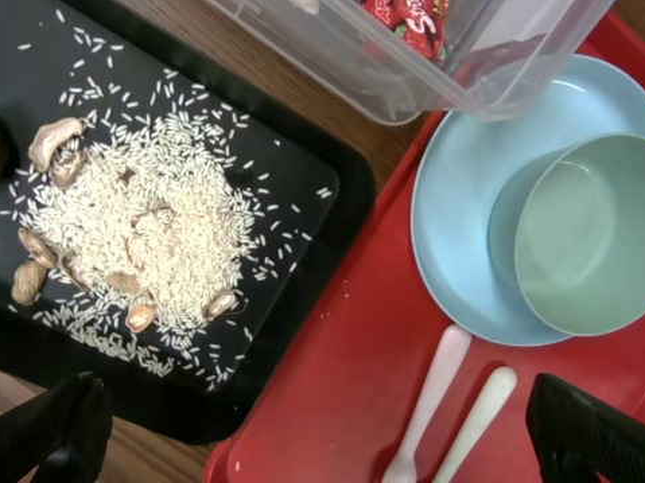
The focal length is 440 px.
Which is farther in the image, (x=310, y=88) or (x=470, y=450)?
(x=470, y=450)

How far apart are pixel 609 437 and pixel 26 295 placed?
10.77 inches

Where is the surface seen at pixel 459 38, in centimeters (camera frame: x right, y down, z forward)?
(8.1, -11.9, 25.6)

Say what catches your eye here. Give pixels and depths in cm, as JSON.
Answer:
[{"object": "black tray", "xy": [292, 174], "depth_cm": 26.1}]

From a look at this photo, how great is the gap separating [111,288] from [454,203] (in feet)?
0.708

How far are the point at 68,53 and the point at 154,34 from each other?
58mm

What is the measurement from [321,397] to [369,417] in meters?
0.039

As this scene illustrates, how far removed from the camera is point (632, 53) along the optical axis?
0.901ft

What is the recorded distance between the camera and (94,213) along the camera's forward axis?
0.242 m

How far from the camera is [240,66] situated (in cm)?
24.7

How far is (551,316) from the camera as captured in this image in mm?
279

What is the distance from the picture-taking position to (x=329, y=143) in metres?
0.231

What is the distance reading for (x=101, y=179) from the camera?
24.0 cm

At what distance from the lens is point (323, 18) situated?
22.9 centimetres

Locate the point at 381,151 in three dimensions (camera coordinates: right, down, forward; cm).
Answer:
(3.7, -5.6, 27.3)

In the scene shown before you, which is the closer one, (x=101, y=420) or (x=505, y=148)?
(x=101, y=420)

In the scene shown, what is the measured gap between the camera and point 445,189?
0.276 metres

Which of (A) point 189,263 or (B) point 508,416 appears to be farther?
(B) point 508,416
